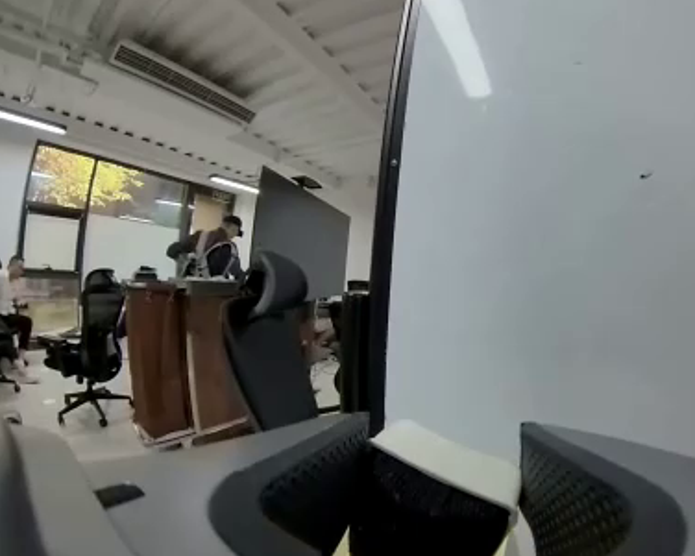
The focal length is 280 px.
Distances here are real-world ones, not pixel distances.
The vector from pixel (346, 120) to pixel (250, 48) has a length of sixty-five inches.
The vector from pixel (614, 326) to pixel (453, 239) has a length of six inches.
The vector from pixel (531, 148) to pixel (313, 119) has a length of one hundred seventy-seven inches.
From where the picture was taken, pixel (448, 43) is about nine inches away.
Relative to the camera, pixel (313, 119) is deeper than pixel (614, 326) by one hundred fifty-two inches.
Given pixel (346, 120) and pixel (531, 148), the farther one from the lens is pixel (346, 120).
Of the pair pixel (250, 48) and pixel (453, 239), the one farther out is pixel (250, 48).
